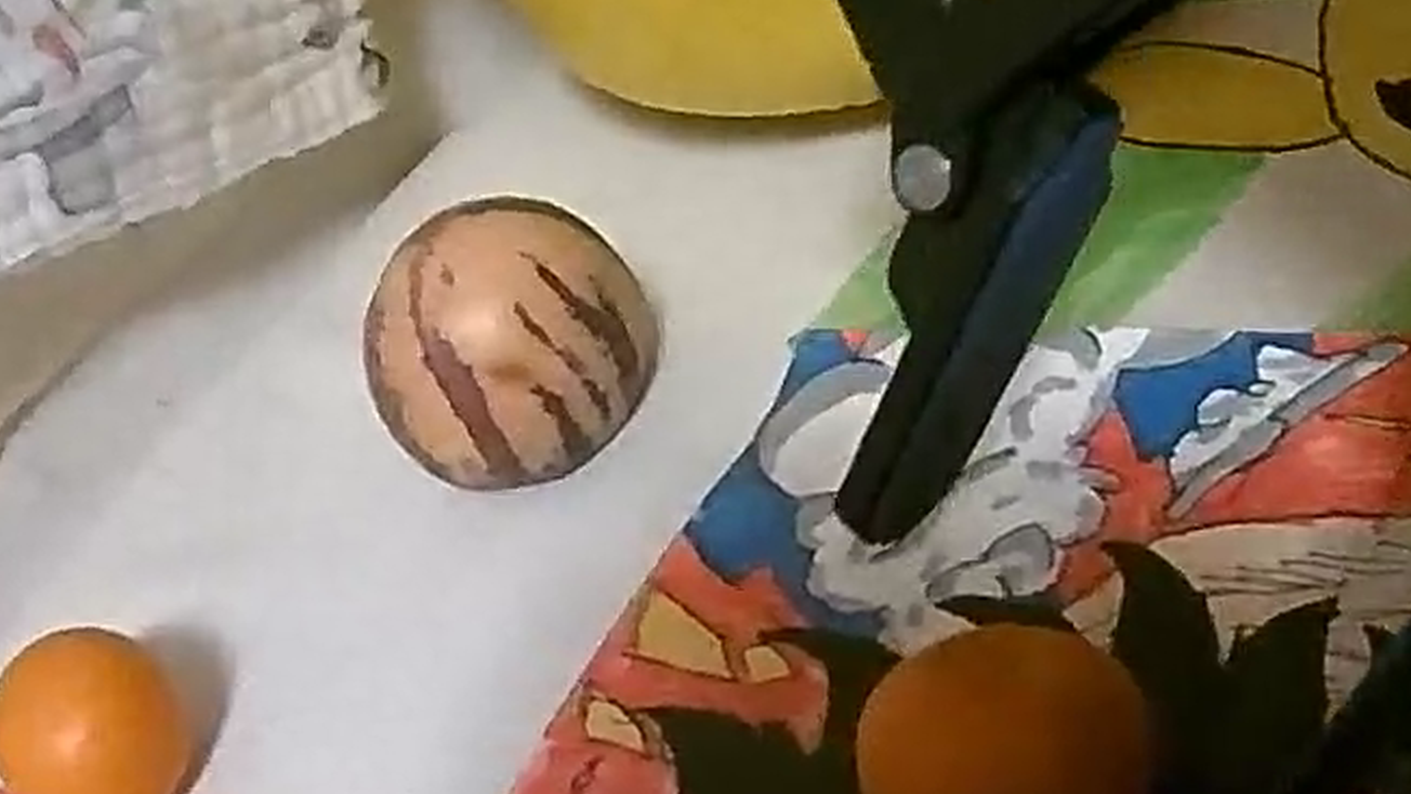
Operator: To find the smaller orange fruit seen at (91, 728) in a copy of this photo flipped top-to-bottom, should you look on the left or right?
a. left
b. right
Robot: a
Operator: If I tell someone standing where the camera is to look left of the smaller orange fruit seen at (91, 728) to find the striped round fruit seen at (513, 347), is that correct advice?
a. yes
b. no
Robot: b
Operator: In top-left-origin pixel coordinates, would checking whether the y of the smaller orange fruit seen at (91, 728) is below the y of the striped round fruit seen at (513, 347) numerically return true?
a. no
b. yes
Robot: a
